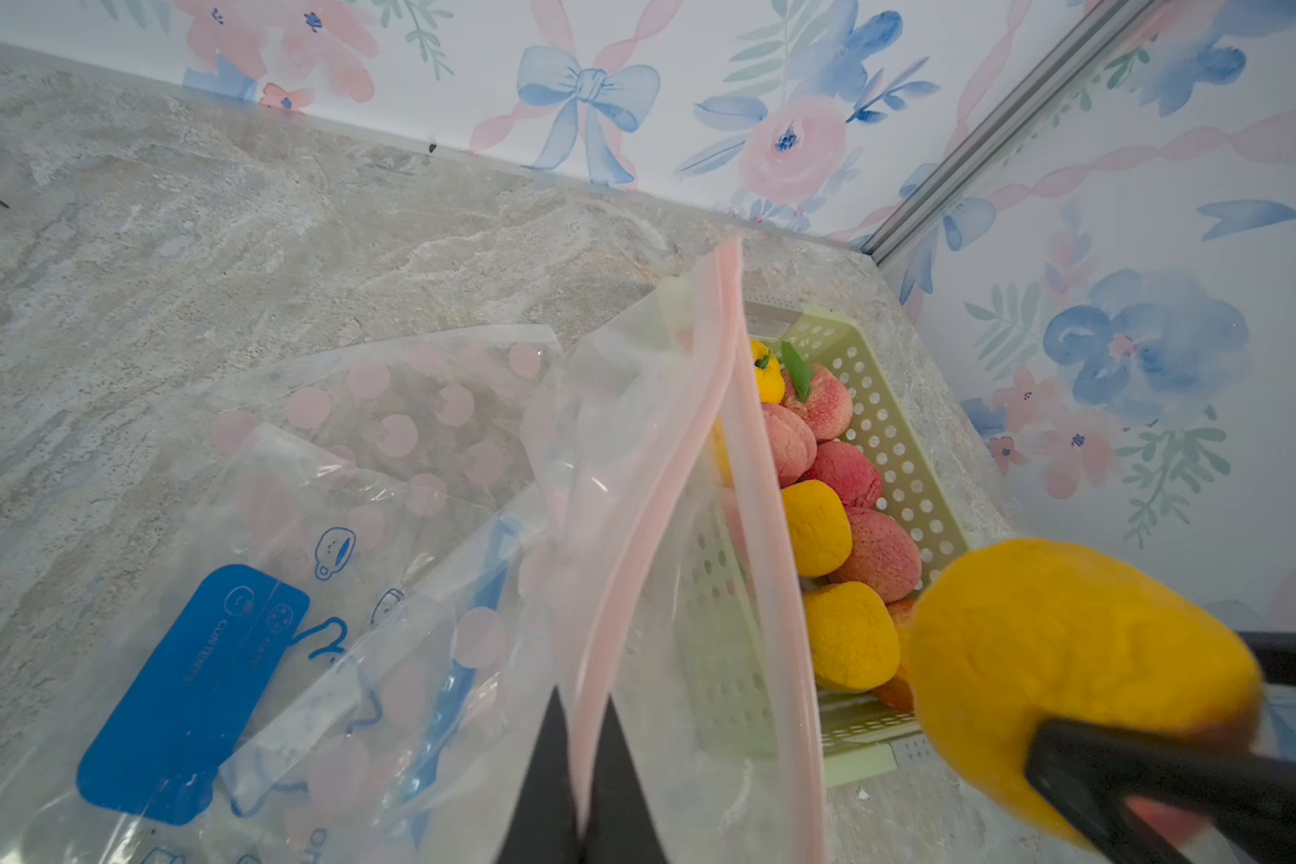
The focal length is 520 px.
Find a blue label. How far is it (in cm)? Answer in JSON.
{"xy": [191, 692], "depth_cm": 22.3}
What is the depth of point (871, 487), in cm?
40.5
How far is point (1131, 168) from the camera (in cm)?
53.5
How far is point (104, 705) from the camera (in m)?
0.217
